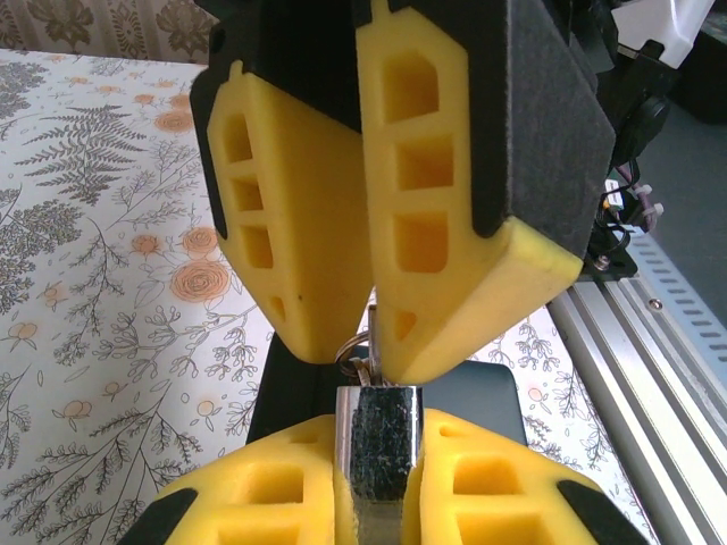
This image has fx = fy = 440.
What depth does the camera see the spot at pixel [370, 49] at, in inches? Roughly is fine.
3 inches

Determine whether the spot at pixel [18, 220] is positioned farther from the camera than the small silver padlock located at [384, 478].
yes

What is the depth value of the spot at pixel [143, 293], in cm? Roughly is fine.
30 centimeters

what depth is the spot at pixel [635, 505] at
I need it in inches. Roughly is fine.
10 inches

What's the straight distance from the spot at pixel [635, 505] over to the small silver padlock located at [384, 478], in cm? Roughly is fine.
25 centimeters

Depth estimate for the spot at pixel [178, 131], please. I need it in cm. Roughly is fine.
43 centimeters

